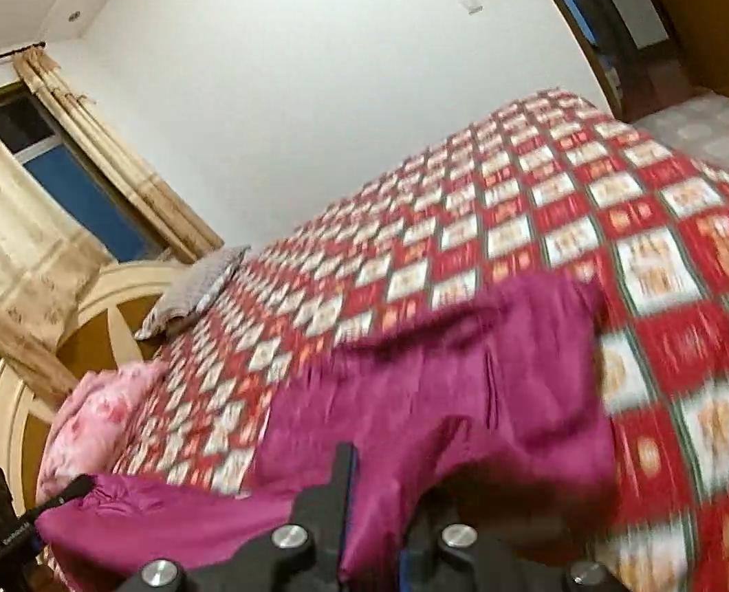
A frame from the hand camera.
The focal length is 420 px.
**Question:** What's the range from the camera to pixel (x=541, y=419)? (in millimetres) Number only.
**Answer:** 309

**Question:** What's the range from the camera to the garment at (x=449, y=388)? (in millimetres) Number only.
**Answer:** 404

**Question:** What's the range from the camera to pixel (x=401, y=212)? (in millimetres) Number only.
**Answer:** 1033

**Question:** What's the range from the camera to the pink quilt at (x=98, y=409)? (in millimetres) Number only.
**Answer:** 1068

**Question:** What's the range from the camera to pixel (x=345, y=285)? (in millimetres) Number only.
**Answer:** 870

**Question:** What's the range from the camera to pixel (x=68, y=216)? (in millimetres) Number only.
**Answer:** 1701

